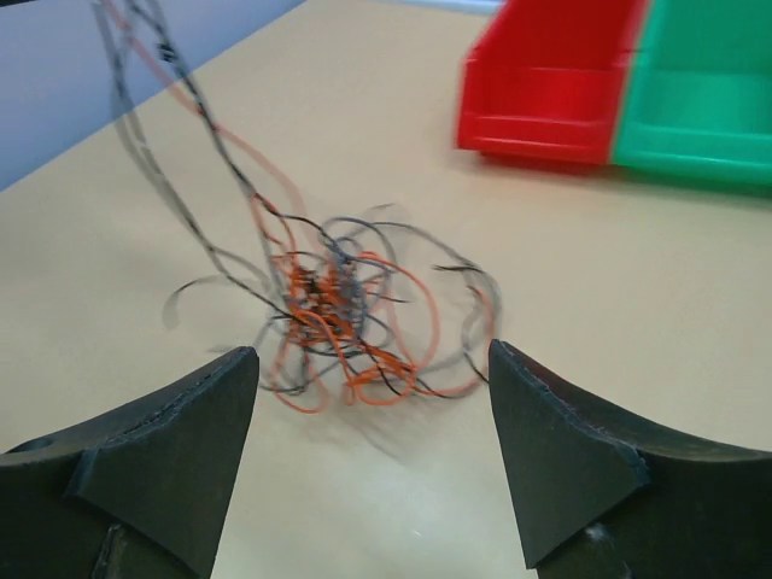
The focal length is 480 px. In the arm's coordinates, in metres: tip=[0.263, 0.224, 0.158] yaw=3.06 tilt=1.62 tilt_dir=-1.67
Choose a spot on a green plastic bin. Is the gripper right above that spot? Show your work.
Green plastic bin: pixel (697, 103)
Going straight down, the gripper lands at: (431, 505)
Offset right in the picture ≈ 0.253 m
Offset up in the picture ≈ 0.301 m
Picture right, in the arm's axes = (cos(yaw), sin(yaw)) = (cos(3.06), sin(3.06)) = (-0.997, 0.082)
Picture up, in the arm's axes = (-sin(yaw), cos(yaw)) = (-0.082, -0.997)
Move = offset right × picture right + offset up × picture up = 0.253 × (-0.997, 0.082) + 0.301 × (-0.082, -0.997) = (-0.277, -0.279) m
New position = tip + move = (0.263, 0.224) + (-0.277, -0.279) = (-0.014, -0.055) m
Length of the move = √((-0.277)² + (-0.279)²) = 0.393 m
Lined up (within 0.02 m)? 0.393 ≥ 0.02, so no
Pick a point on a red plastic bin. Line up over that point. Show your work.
Red plastic bin: pixel (548, 63)
Going straight down, the gripper lands at: (431, 505)
Offset right in the picture ≈ 0.152 m
Offset up in the picture ≈ 0.400 m
Picture right, in the arm's axes = (cos(yaw), sin(yaw)) = (cos(3.06), sin(3.06)) = (-0.997, 0.082)
Picture up, in the arm's axes = (-sin(yaw), cos(yaw)) = (-0.082, -0.997)
Move = offset right × picture right + offset up × picture up = 0.152 × (-0.997, 0.082) + 0.400 × (-0.082, -0.997) = (-0.184, -0.386) m
New position = tip + move = (0.263, 0.224) + (-0.184, -0.386) = (0.079, -0.162) m
Length of the move = √((-0.184)² + (-0.386)²) = 0.428 m
Lined up already (within 0.02 m)? 0.428 ≥ 0.02, so no
